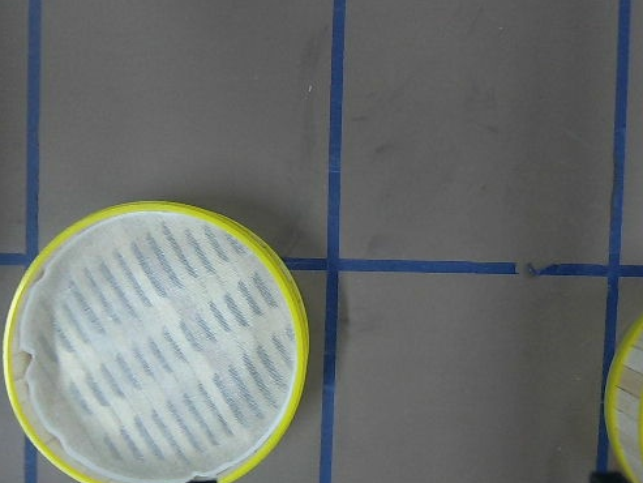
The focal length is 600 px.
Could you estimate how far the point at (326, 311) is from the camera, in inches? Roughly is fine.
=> 20
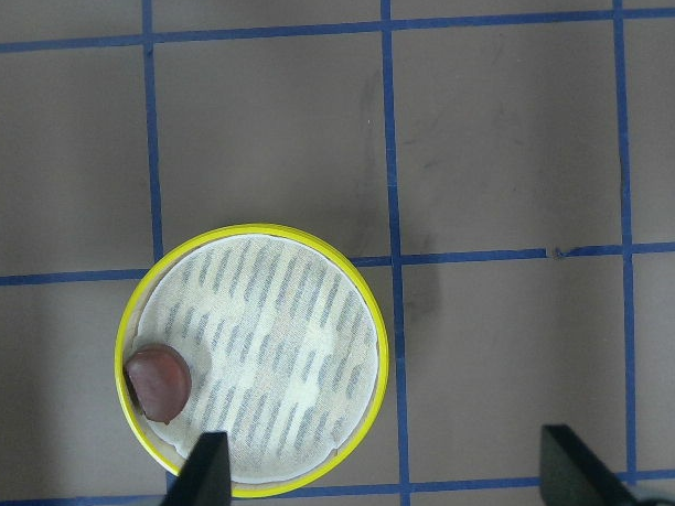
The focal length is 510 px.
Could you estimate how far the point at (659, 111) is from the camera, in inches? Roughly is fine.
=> 20
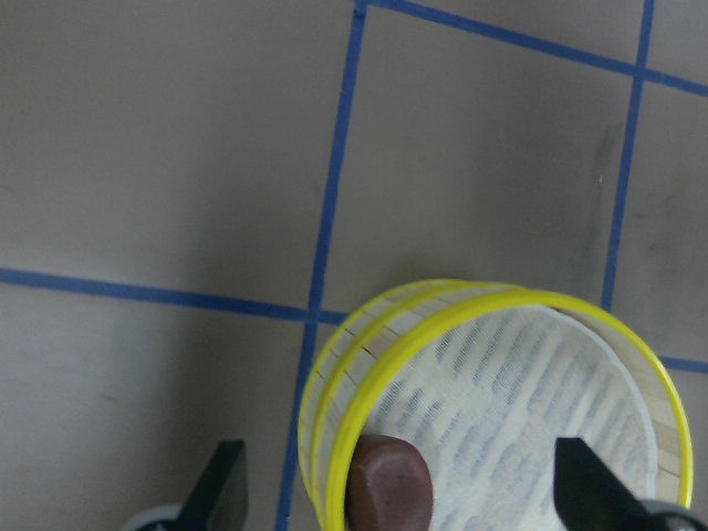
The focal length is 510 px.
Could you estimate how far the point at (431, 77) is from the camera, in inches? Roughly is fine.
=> 16
